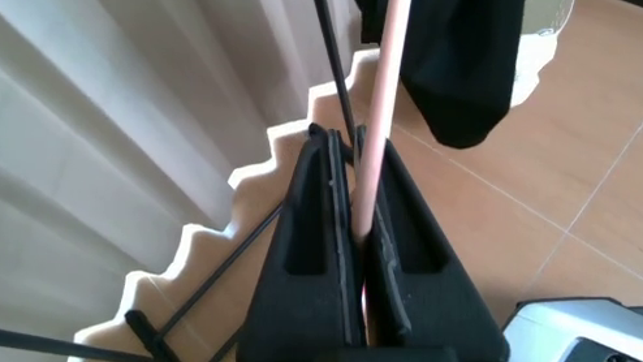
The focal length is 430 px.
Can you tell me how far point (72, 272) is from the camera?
1025 millimetres

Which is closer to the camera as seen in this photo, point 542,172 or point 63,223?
point 63,223

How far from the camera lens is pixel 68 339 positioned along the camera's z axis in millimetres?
1133

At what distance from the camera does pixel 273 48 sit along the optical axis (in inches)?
43.02

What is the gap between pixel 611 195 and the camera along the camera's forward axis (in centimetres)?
111.3

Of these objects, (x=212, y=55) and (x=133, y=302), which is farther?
(x=133, y=302)

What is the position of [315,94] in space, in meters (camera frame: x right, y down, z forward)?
(-0.019, -0.286, 1.393)

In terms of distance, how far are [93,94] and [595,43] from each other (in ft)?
4.743

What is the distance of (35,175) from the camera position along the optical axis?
80.5 cm

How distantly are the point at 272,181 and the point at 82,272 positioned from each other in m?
0.584

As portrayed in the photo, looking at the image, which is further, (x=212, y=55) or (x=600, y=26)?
(x=600, y=26)

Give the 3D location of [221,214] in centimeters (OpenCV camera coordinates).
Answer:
(-29.9, 9.9, 127.7)

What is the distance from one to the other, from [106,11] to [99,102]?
173 millimetres

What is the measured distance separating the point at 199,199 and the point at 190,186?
6.1 centimetres

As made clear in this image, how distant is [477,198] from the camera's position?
46.99 inches

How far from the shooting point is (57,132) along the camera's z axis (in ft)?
2.593

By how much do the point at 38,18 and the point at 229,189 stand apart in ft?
2.445

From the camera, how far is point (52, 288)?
3.281 ft

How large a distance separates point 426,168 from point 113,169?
843 millimetres

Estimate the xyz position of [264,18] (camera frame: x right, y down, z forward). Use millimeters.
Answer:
(-136, -390, 1005)

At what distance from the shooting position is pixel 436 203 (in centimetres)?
120.8
